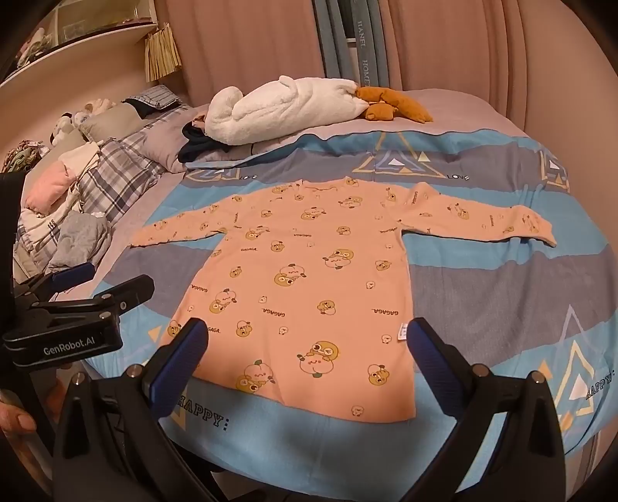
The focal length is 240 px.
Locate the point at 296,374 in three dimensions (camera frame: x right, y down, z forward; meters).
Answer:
(-0.016, 0.141, 0.246)

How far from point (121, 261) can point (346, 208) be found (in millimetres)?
582

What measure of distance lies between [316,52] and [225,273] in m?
1.319

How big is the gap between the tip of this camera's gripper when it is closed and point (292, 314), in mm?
185

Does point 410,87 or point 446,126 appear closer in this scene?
point 446,126

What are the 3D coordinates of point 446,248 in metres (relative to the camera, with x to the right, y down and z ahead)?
(0.222, -0.006, 0.340)

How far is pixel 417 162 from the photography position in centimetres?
55.5

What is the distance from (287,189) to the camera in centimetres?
54.7

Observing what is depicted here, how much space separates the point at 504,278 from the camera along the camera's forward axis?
0.850 feet

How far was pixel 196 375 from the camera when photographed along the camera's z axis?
0.253 metres

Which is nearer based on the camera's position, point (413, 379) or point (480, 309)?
point (413, 379)

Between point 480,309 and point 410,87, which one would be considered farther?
point 410,87

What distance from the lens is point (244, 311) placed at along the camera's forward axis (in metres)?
0.320

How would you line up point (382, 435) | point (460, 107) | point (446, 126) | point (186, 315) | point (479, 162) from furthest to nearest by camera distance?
point (460, 107) → point (446, 126) → point (479, 162) → point (186, 315) → point (382, 435)

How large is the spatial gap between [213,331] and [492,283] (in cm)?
41.0

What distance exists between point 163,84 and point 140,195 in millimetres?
1162

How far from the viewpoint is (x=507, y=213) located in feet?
1.160

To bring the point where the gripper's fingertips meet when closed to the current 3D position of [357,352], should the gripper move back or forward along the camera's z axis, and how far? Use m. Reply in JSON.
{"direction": "forward", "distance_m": 0.124}

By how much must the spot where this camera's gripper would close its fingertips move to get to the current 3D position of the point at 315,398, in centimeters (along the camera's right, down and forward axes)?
(0.4, 12.3, 9.2)

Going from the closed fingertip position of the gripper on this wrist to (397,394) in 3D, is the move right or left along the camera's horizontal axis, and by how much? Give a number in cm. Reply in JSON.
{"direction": "right", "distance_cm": 9.3}

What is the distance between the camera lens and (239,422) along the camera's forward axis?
0.208m

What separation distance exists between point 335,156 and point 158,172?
819 millimetres

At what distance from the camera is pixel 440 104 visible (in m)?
0.773

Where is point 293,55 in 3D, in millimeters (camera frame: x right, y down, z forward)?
(-98, -1140, 1019)

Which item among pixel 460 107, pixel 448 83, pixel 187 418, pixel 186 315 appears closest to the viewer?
pixel 187 418

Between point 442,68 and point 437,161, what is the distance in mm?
892

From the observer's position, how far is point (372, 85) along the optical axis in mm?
1065
